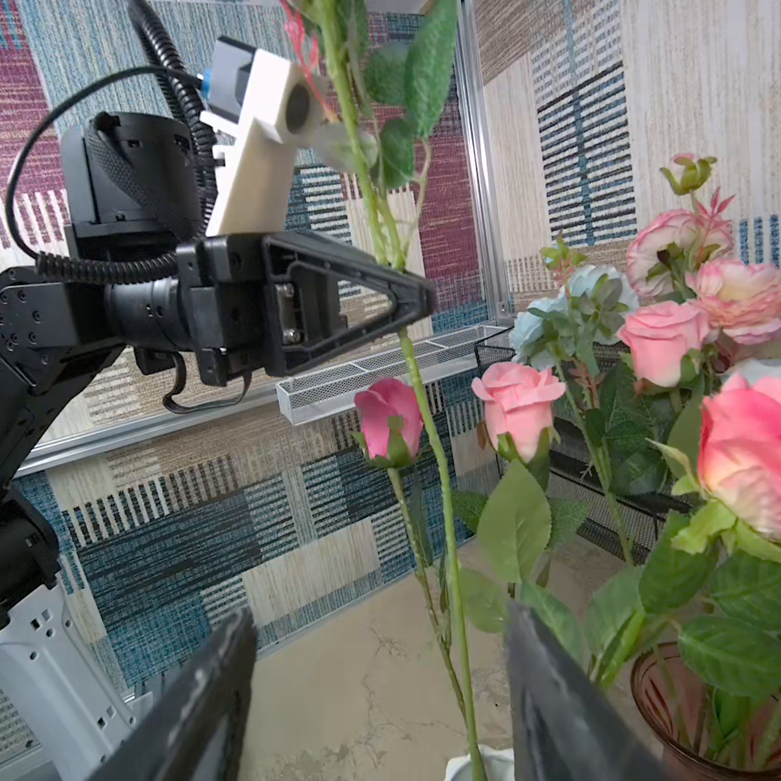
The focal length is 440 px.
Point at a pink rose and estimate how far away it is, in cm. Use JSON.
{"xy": [520, 392], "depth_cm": 25.9}
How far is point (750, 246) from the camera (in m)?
0.52
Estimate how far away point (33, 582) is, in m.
0.37
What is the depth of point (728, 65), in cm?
48.6
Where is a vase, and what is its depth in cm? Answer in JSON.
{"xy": [650, 685], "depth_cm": 33.4}
